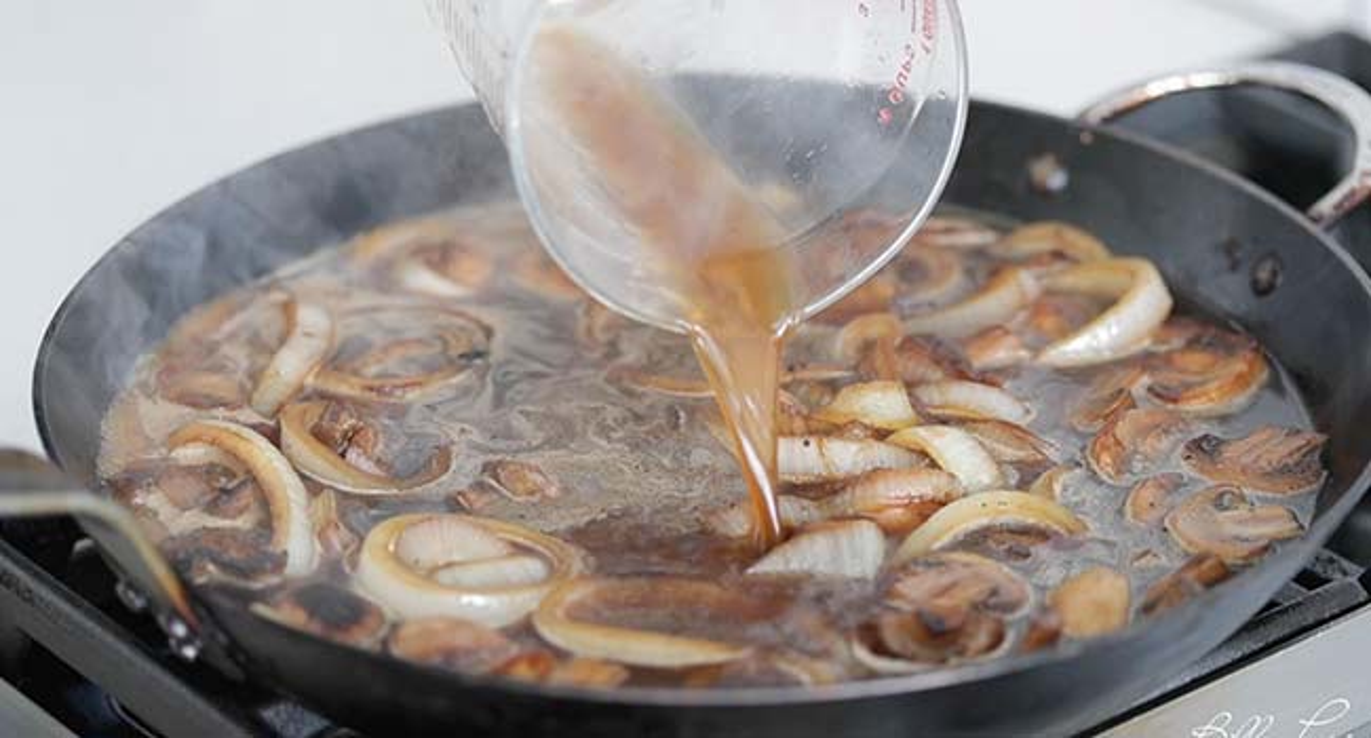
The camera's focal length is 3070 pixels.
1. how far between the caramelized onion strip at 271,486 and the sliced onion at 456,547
2.4 inches.
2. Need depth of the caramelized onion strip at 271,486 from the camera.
32.1 inches.
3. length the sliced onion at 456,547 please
2.2 inches.
